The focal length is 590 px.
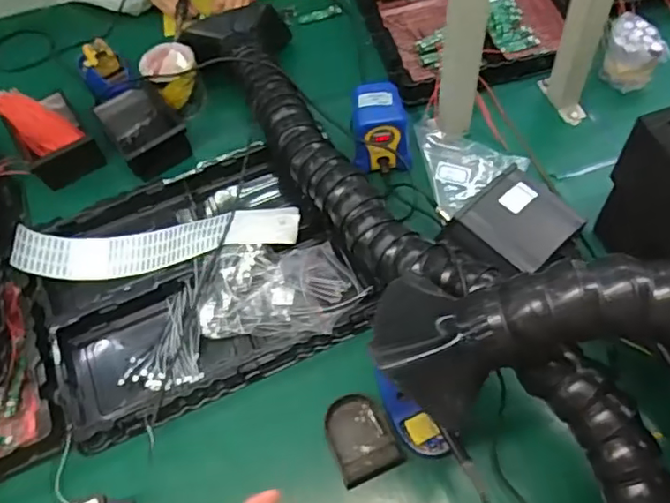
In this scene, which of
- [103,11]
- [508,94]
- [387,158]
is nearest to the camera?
[387,158]

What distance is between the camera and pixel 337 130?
3.224 ft

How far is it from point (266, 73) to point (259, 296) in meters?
0.39

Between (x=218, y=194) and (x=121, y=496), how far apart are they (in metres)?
0.47

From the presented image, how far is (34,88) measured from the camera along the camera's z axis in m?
1.24

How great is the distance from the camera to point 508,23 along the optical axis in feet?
3.78

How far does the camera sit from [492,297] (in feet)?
1.81

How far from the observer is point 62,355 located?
33.27 inches

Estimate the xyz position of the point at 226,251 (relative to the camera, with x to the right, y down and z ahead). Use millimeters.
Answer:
(-158, 1, 881)

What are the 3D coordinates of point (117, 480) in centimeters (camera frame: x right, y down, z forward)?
(-27.4, 29.1, 77.4)

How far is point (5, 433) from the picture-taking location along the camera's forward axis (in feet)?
2.60

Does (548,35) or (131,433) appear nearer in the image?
(131,433)

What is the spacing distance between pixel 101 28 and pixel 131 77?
0.716 feet

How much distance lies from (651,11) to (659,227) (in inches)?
26.57

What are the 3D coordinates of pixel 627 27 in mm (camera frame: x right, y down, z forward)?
(527, -404, 1033)

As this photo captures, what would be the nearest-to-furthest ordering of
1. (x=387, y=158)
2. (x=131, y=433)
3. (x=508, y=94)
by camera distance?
(x=131, y=433)
(x=387, y=158)
(x=508, y=94)

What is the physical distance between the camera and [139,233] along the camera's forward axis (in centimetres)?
98.0

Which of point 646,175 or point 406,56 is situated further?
point 406,56

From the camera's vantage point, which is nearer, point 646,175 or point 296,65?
point 646,175

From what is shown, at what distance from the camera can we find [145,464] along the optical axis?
0.78 m

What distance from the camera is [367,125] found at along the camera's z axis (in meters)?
0.91

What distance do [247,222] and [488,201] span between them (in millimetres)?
355

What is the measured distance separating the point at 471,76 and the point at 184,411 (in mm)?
626
